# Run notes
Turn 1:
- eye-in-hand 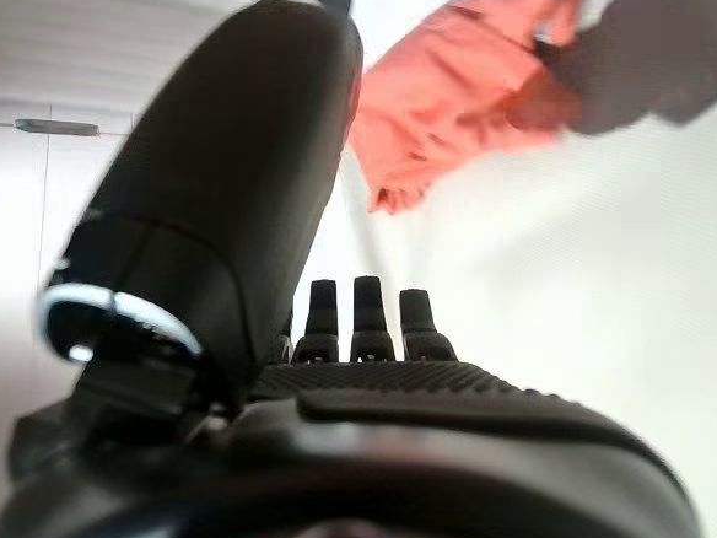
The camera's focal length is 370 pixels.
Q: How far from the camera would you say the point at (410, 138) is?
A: 38.9 cm, roughly.
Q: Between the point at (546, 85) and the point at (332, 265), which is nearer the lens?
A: Closer: the point at (546, 85)
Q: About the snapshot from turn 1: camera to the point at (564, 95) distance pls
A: I'd estimate 32.4 cm.
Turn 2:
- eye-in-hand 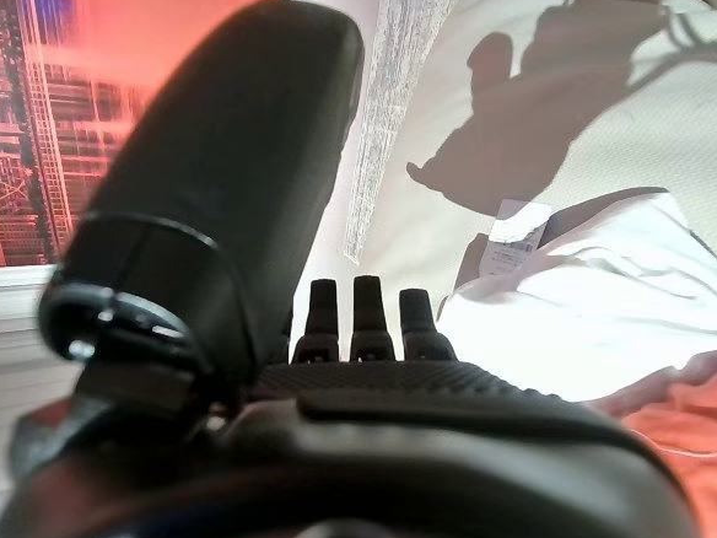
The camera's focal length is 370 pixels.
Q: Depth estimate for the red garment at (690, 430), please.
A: Close to 21.6 cm.
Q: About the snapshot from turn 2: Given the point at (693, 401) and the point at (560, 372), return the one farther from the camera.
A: The point at (560, 372) is more distant.
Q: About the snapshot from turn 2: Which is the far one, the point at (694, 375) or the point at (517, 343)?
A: Farther: the point at (517, 343)
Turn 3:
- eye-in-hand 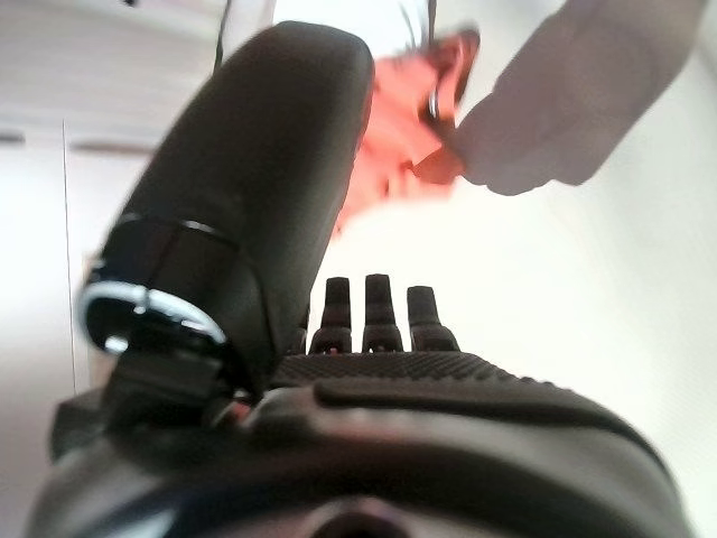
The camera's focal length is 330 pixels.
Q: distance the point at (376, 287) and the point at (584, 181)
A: Roughly 21.5 cm in a straight line.
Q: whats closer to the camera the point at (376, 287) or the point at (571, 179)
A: The point at (376, 287) sits closer.
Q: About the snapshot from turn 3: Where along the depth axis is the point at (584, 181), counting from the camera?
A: About 26.4 cm.
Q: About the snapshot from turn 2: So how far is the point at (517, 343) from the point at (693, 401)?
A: Around 9.6 cm.
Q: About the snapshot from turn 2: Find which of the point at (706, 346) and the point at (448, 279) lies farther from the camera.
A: That would be the point at (448, 279).
